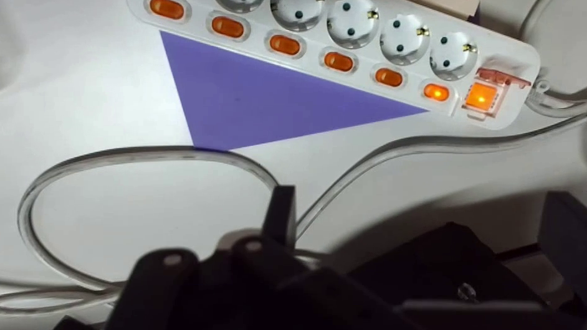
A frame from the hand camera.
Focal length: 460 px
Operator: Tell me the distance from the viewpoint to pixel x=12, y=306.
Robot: 448 mm
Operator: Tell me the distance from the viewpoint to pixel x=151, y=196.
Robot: 419 mm
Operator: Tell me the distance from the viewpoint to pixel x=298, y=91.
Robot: 387 mm
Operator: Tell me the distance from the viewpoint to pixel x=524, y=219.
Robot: 460 mm
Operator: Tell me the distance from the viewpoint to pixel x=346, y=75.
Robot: 347 mm
